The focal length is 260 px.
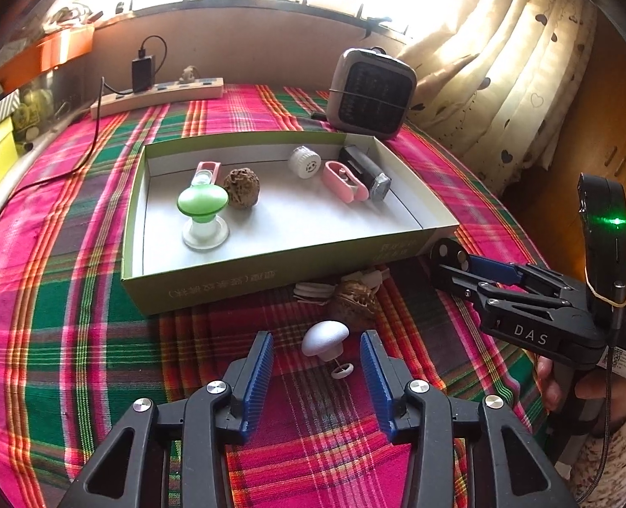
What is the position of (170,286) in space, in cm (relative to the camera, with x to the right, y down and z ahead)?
(-7.0, 1.5, 11.2)

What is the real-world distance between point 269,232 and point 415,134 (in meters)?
0.437

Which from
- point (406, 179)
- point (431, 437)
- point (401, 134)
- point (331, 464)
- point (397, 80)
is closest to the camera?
point (431, 437)

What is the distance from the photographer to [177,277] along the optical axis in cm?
11.0

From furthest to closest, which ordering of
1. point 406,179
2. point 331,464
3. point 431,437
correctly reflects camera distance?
point 406,179 > point 331,464 > point 431,437

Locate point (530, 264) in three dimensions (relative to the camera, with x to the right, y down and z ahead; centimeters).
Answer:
(19.8, 0.5, 17.4)

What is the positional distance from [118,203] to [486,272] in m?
0.324

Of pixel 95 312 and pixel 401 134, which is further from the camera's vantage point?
pixel 401 134

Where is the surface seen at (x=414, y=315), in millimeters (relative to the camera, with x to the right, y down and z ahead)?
(71, 42, 168)

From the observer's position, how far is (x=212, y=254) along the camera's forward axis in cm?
16.0

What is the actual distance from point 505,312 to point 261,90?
532 mm

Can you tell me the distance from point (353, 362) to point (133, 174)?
0.831 feet

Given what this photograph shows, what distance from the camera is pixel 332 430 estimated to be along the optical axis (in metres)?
0.109

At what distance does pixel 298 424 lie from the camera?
108 mm

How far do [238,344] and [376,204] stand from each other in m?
0.177

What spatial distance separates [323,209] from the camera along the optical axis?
0.216 m

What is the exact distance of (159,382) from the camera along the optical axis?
10.4cm

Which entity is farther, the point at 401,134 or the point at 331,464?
the point at 401,134

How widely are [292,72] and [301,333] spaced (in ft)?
2.029

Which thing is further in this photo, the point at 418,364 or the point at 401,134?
the point at 401,134

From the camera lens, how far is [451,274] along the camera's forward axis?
6.70 inches

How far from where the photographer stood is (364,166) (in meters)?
0.235

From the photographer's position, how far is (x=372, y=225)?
217 millimetres
